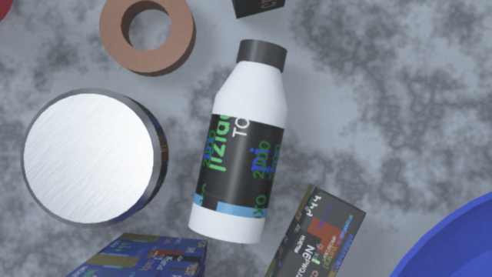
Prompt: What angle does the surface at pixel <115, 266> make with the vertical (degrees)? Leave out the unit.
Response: 0

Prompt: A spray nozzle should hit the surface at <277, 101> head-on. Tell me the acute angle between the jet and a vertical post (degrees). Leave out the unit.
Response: 49

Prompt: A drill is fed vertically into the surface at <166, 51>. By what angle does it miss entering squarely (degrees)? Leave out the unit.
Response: 0

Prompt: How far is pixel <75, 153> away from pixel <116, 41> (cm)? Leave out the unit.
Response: 7.4

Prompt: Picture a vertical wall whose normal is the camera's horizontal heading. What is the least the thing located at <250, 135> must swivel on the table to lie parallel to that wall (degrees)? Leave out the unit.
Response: 78

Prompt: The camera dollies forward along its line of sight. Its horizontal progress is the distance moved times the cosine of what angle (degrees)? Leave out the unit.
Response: 89

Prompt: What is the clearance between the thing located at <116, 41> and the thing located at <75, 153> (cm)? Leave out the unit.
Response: 1.7

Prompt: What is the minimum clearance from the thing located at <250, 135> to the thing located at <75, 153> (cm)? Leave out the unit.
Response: 2.3

